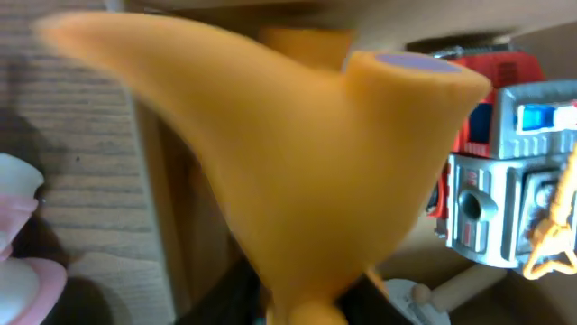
1. Copying the photo's arrangement of the car located at (514, 181) and the yellow toy located at (297, 163) onto a shelf, which side would the yellow toy located at (297, 163) occupy, right or left?
left
2. Moving sideways, through which edge could the car located at (514, 181) leave the frame only after the longer trip: left or right?
left
3. Which statement about distance from the camera is true: the car located at (514, 181) is nearer or the yellow toy located at (297, 163) is nearer?
the yellow toy is nearer
